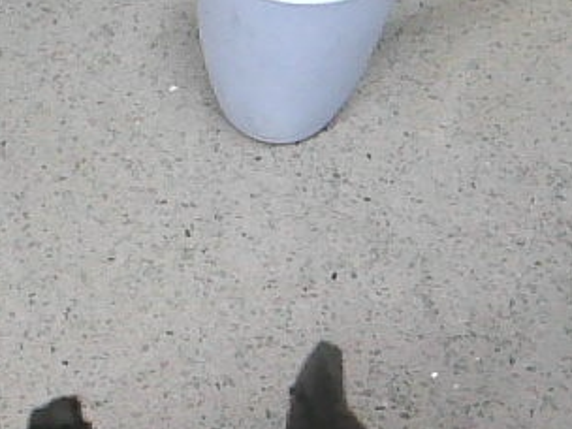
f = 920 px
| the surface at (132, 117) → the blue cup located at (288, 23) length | 11.5 cm. |
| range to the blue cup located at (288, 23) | 31.1 cm. |
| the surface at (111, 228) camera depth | 37.5 cm. |
